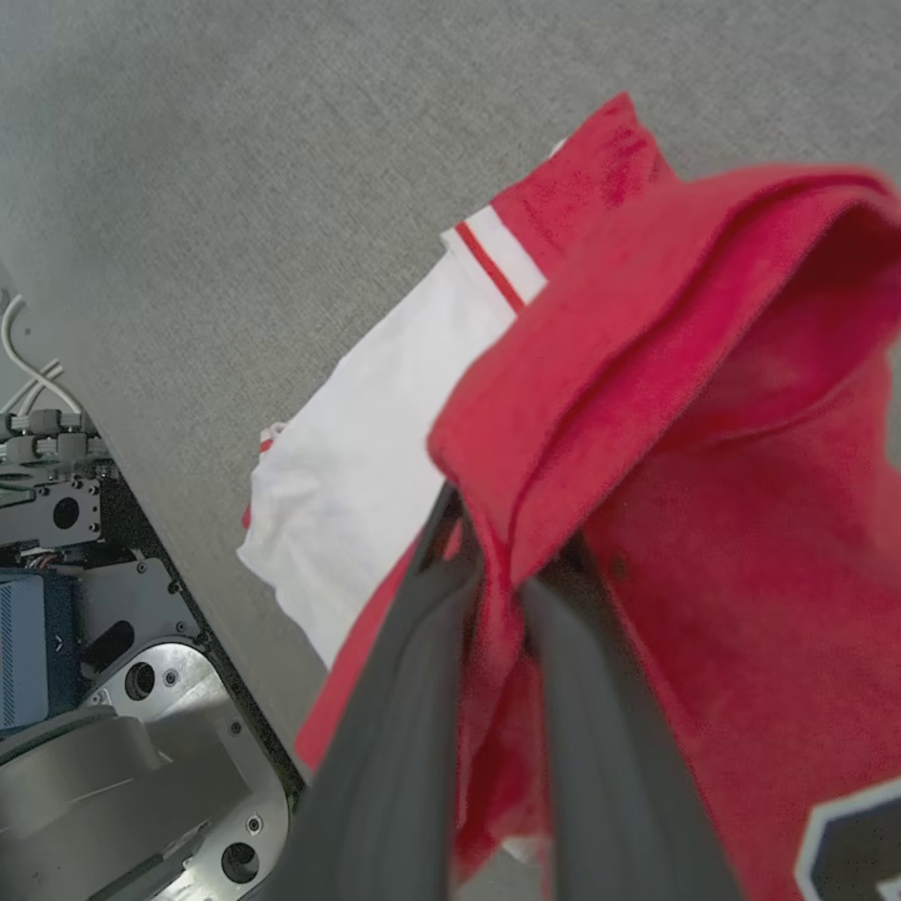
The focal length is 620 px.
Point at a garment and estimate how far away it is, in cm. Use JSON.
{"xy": [346, 486], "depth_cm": 18.2}
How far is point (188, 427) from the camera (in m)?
0.227
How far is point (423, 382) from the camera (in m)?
0.180
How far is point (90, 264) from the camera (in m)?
0.253
